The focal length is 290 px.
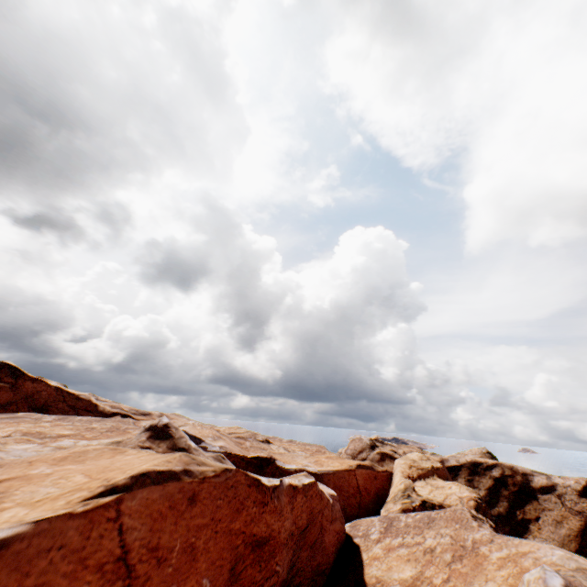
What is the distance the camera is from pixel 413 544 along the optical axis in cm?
1912

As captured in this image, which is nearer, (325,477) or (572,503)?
(325,477)

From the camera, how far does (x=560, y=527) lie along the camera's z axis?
32688mm

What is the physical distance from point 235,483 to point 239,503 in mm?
859

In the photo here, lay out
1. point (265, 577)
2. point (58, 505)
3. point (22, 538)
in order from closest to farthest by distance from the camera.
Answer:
point (22, 538)
point (58, 505)
point (265, 577)

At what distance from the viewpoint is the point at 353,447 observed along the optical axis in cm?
5356

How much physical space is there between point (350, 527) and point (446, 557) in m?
7.76

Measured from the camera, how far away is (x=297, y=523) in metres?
16.0

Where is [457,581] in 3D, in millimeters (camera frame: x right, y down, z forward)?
(8703, 15333, 15602)

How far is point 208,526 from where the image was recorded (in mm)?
10086

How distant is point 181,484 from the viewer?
31.8ft

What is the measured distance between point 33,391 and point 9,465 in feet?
135

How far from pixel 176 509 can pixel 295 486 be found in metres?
9.32

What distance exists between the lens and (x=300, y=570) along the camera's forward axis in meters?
17.2

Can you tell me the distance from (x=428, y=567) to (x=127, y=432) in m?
28.0

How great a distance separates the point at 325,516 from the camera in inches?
776

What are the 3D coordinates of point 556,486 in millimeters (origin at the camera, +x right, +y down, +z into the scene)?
(31560, 23188, 35250)

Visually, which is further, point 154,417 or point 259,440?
point 154,417

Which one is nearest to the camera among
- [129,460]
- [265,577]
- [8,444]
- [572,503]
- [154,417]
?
[129,460]

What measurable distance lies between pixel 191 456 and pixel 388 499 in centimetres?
2822

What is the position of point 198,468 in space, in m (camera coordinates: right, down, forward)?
(-3.51, 6.46, 10.85)

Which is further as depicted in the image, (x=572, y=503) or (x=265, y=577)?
(x=572, y=503)

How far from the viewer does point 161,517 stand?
879 cm
